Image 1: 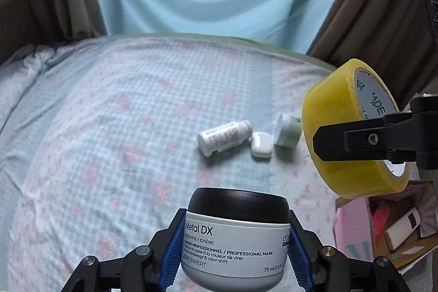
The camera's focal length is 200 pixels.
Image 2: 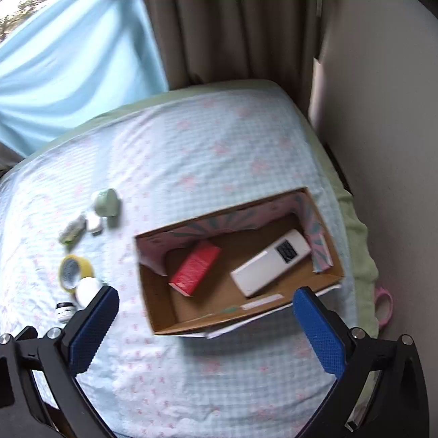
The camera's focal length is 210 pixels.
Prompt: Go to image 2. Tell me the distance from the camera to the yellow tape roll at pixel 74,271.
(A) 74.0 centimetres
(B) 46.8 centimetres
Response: (B) 46.8 centimetres

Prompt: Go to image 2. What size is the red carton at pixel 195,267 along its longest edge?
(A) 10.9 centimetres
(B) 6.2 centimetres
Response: (A) 10.9 centimetres

